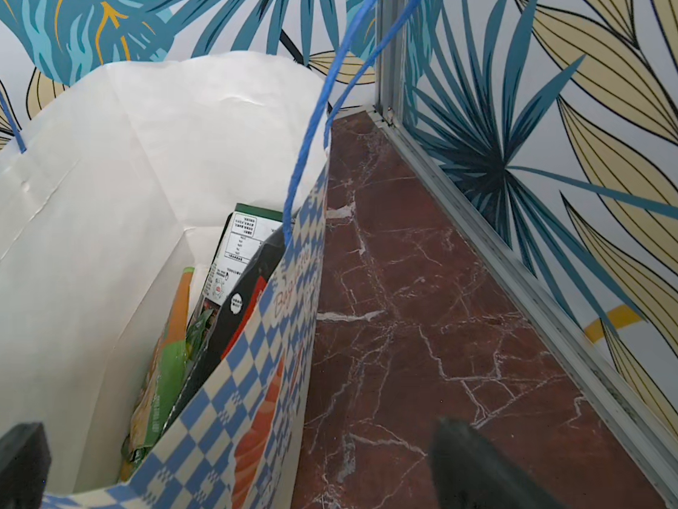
the spot at (460, 79)-the spot at (56, 220) closer to camera - the spot at (56, 220)
sensor-to-spot at (150, 343) distance - 41.3 cm
camera depth of the spot at (65, 50) - 48.9 cm
camera range to the spot at (165, 415) - 29.0 cm
3D distance between the spot at (269, 155) and the spot at (460, 79) - 31.9 cm
farthest of the spot at (269, 155) and the spot at (578, 162) - the spot at (578, 162)
